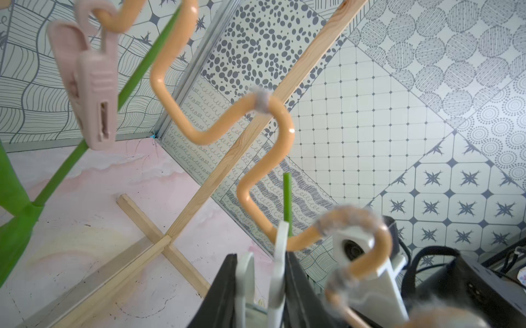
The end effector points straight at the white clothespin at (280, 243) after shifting 10 millimeters to the right and 16 millimeters up.
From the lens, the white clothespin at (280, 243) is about 86 millimeters away.
